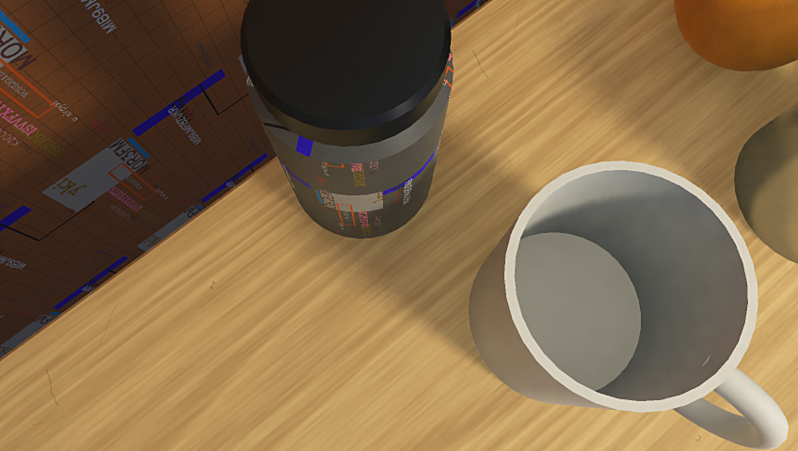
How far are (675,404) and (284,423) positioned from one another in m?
0.149

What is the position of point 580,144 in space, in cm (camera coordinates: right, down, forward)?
(8.4, -3.8, 28.3)

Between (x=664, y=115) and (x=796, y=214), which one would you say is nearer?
(x=796, y=214)

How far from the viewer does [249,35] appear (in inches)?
6.42

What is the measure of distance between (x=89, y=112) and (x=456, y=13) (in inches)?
16.75

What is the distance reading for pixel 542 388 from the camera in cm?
20.2

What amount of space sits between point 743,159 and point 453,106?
133 millimetres

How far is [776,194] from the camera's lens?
25.1cm

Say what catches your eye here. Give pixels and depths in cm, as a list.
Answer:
- jar [352,103]: 15.9 cm

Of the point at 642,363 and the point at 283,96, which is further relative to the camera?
the point at 642,363

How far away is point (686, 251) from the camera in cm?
21.3

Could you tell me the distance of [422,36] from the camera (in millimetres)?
164

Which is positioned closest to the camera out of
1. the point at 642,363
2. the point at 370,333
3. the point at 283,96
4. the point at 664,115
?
the point at 283,96

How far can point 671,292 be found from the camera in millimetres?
231

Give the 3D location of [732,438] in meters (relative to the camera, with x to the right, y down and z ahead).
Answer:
(0.115, 0.074, 0.212)

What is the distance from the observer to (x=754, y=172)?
264mm

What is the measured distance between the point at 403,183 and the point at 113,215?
1.375 feet

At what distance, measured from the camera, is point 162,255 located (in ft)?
0.873
